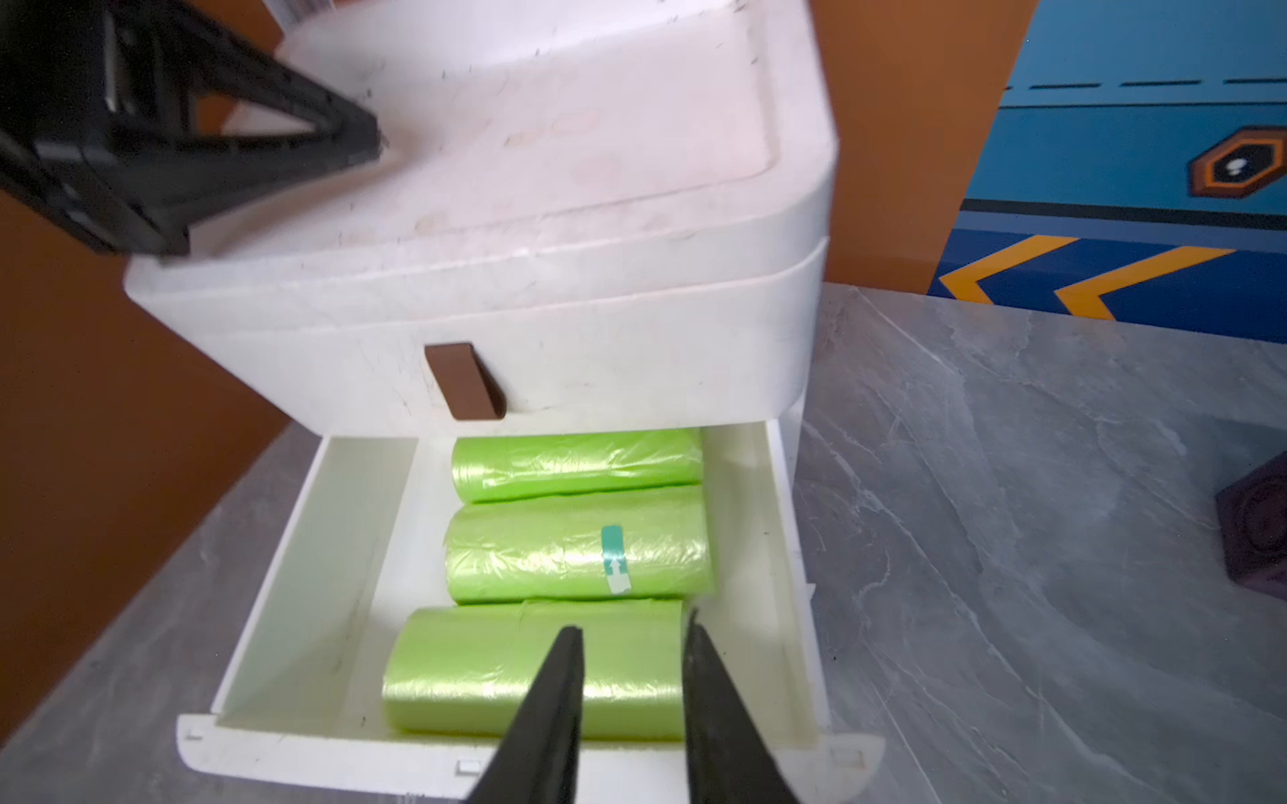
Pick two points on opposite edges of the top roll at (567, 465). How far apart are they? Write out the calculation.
Physical size ≈ 13.3 cm
Edge pixels: (452, 471), (702, 460)
Size in the image = sqrt((702 - 452)^2 + (471 - 460)^2) = 250 px
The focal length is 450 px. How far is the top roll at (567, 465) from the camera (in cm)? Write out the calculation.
Distance = focal length * physical size / size in the image = 450 * 13.3 / 250 = 23.9 cm
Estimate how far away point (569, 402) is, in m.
0.193
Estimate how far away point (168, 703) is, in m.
0.345
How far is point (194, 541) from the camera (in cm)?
43.0
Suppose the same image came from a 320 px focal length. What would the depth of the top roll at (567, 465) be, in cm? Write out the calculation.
Distance = focal length * physical size / size in the image = 320 * 13.3 / 250 = 17.0 cm
